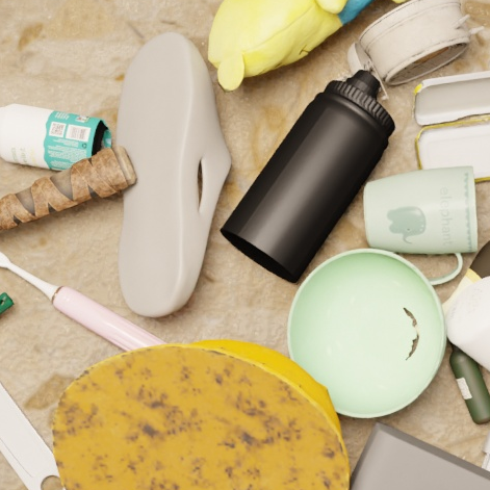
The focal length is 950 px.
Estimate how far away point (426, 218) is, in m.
0.868
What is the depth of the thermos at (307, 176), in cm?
90.0
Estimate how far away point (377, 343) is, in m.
0.842
